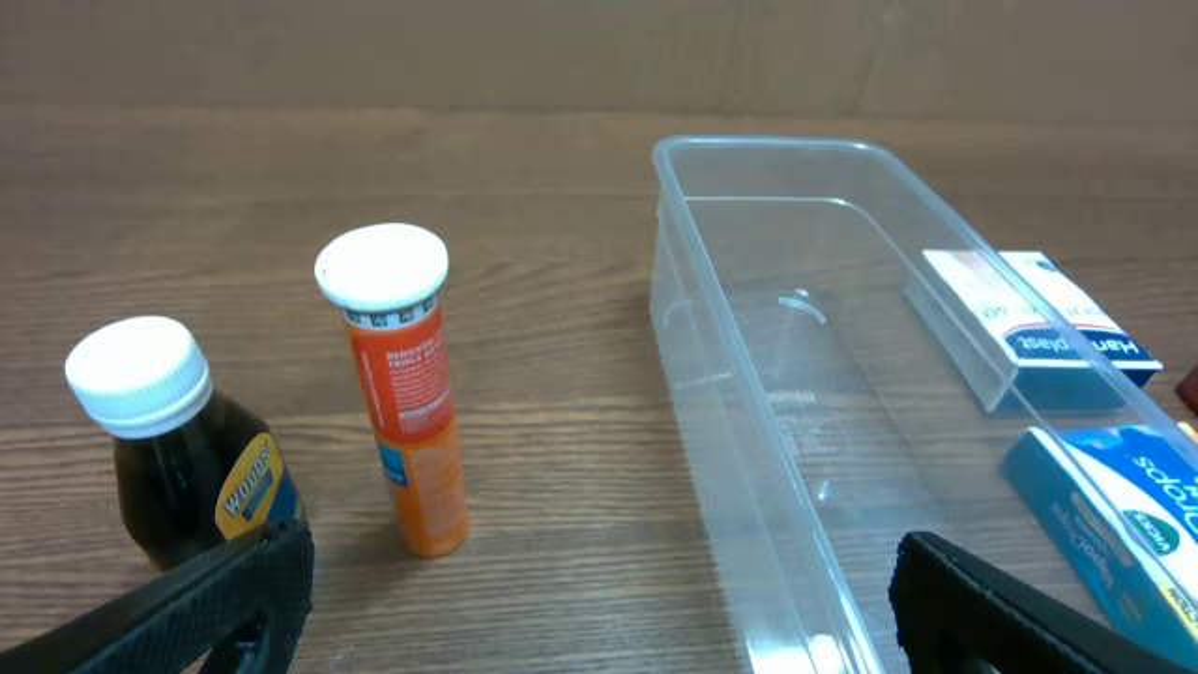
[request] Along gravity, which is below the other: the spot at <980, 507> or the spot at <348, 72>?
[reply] The spot at <980, 507>.
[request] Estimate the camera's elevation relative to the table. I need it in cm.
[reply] 23.2 centimeters.
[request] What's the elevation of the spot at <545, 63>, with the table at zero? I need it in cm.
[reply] 4.1 centimeters.
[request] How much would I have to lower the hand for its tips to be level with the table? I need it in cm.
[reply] 14.3 centimeters.
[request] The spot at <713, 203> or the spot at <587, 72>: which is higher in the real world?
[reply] The spot at <713, 203>.
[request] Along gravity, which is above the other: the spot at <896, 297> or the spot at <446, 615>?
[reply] The spot at <896, 297>.
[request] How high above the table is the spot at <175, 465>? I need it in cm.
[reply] 8.1 centimeters.
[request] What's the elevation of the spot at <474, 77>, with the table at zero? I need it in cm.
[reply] 2.7 centimeters.
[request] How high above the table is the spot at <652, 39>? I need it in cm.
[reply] 6.4 centimeters.
